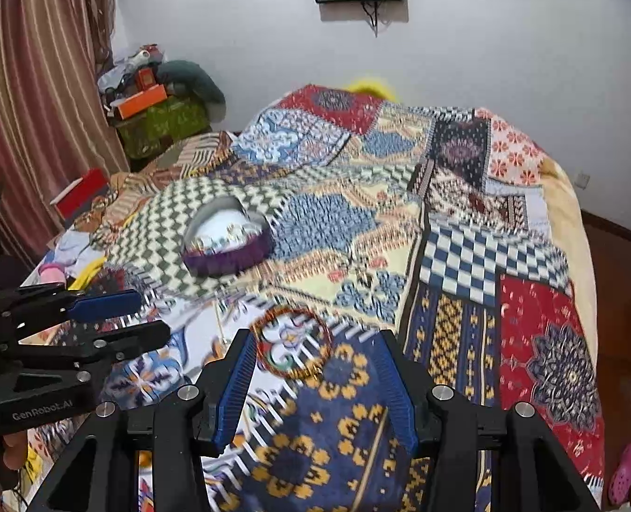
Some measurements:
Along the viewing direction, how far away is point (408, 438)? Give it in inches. Around 2.5 inches.
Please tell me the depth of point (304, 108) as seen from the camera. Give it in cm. Around 63.7 centimeters.
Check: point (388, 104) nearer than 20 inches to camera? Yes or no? No.
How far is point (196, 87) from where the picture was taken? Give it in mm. Around 1392 millimeters.
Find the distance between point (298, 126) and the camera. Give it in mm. Around 603 millimeters.
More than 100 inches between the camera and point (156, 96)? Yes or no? No.
